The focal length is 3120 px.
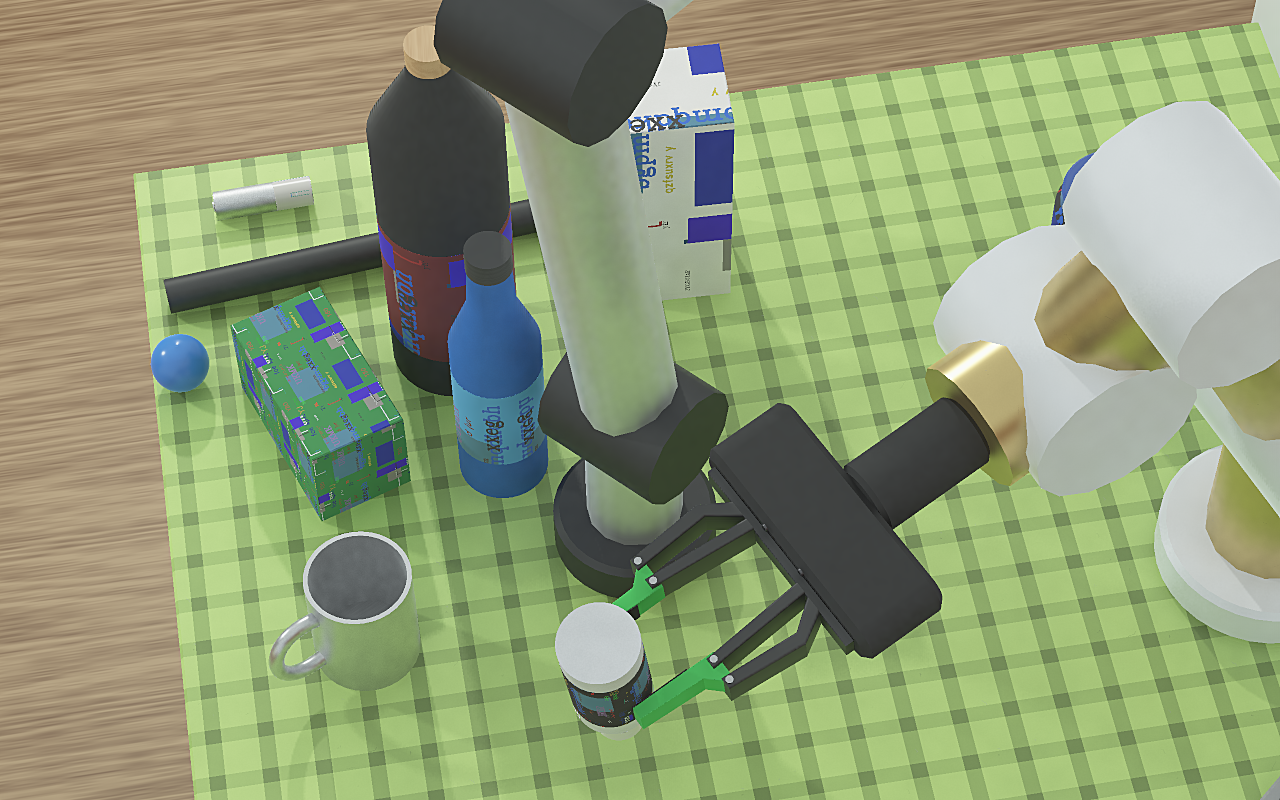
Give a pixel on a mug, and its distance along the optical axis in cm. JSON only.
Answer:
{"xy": [355, 615], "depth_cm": 203.4}

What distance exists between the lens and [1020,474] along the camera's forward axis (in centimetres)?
179.3

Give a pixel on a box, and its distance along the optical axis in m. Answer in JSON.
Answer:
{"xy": [687, 171], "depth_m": 2.073}

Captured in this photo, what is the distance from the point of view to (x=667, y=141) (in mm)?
2045

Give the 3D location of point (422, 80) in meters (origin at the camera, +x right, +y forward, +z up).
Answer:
(-0.134, 1.917, 0.196)

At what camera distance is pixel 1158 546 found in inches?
80.40

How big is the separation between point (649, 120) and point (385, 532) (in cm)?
32.5

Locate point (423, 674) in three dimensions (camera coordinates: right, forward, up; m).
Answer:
(-0.140, 2.012, -0.177)

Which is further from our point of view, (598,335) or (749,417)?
(749,417)

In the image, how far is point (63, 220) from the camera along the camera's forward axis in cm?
320.3

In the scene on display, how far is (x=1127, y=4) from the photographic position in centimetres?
336.4

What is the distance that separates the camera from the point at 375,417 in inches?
80.33

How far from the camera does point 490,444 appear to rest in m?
2.04

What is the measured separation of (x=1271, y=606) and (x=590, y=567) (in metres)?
0.44

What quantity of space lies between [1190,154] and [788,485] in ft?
0.97

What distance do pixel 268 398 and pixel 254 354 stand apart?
31 mm

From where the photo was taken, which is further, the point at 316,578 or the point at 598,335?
the point at 316,578

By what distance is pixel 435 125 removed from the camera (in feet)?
6.34

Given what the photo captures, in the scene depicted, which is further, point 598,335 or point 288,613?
point 288,613
